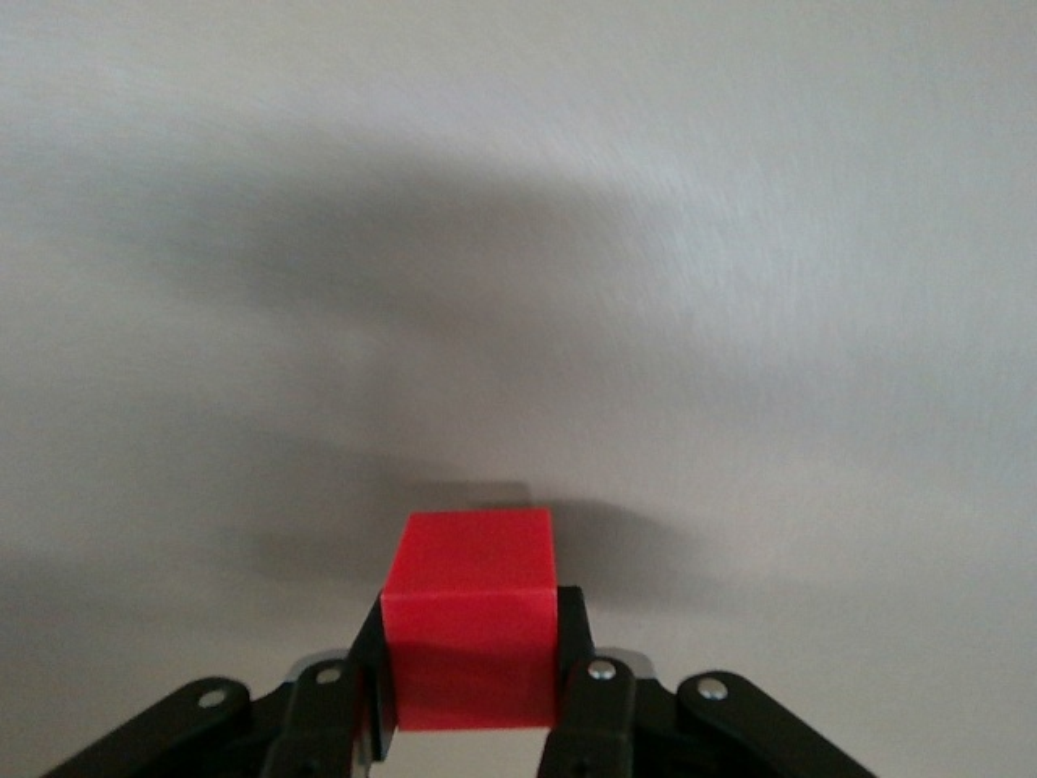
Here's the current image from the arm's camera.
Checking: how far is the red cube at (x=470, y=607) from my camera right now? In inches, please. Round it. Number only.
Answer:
5
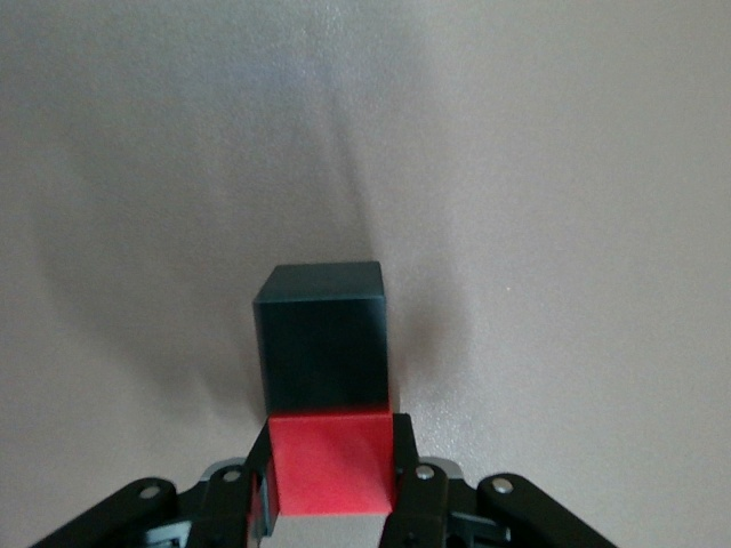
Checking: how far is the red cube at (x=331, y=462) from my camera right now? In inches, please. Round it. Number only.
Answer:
5
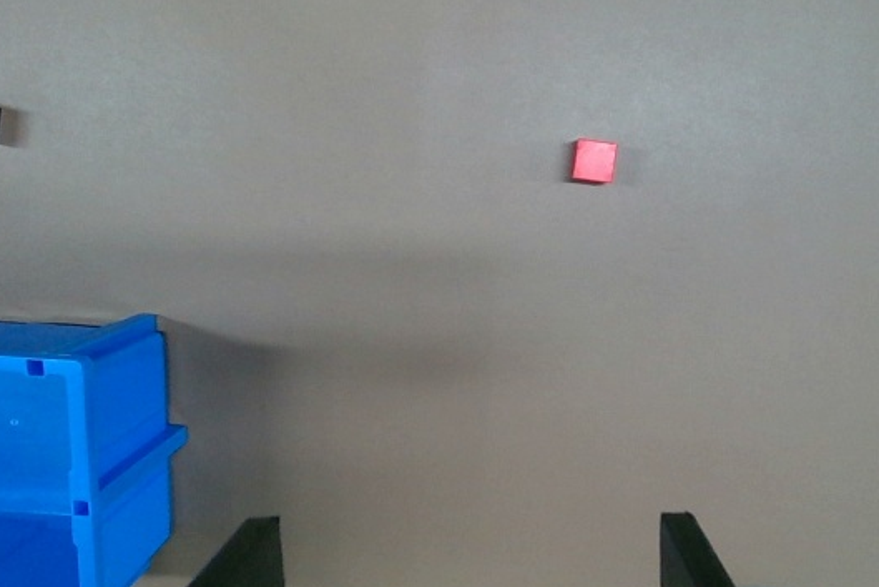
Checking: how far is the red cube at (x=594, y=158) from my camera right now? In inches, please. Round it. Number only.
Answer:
22
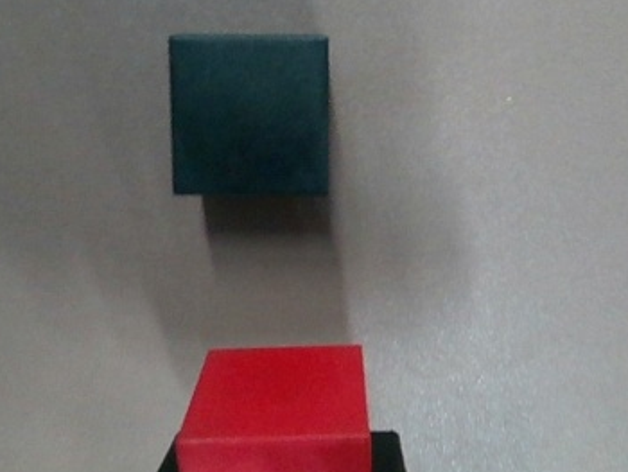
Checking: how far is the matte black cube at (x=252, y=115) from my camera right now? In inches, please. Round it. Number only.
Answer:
6
